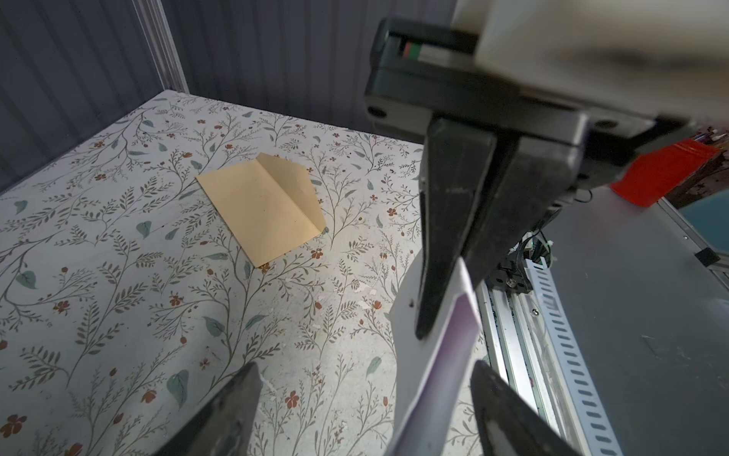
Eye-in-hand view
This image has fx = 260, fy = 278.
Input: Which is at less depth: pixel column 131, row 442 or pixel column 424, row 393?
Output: That would be pixel column 424, row 393.
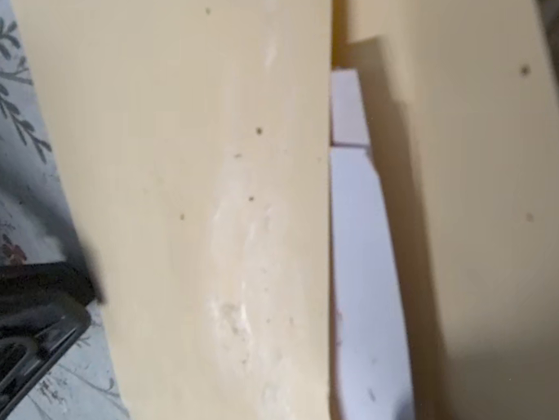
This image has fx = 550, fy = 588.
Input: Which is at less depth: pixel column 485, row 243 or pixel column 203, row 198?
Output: That would be pixel column 485, row 243.
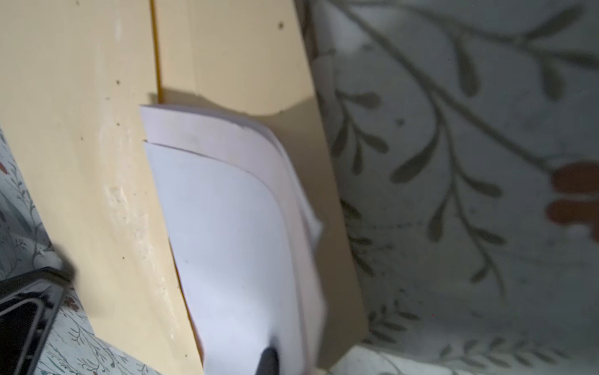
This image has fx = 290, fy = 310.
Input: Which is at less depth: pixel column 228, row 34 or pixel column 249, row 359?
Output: That would be pixel column 228, row 34.
